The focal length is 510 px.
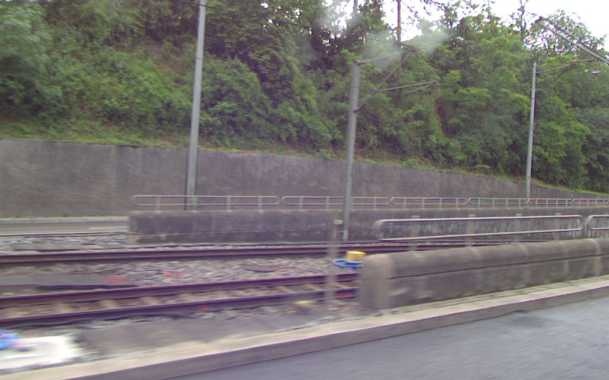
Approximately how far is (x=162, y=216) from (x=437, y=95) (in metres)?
32.7

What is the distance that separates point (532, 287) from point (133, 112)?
2025 centimetres

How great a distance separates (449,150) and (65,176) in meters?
28.0

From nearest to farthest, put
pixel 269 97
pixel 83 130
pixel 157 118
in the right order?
pixel 83 130, pixel 157 118, pixel 269 97

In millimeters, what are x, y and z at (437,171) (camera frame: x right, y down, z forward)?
(8970, -1251, 35735)

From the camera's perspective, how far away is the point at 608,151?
60.2 metres

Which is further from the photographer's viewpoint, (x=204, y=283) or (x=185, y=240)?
(x=185, y=240)

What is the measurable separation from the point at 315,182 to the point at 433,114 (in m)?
17.5

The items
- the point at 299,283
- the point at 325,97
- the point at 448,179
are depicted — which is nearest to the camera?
the point at 299,283

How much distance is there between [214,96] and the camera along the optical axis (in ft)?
94.0

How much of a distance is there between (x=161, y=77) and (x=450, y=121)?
28.0 m

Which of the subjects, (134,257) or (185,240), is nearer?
(134,257)

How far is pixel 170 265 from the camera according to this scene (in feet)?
32.1

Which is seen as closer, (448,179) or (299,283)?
(299,283)

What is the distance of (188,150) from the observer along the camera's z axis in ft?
76.6

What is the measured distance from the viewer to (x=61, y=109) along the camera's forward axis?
72.2 feet

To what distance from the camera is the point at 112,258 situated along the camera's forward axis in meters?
9.90

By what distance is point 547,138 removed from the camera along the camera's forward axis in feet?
168

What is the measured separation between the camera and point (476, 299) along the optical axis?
6648 millimetres

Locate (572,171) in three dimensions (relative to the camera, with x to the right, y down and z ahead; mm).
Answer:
(27435, -1884, 55538)

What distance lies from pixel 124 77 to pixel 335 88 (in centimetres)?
1435

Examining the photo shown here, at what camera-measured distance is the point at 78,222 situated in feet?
53.7

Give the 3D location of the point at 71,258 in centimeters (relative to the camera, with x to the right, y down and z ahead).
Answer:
(-450, 127, 956)
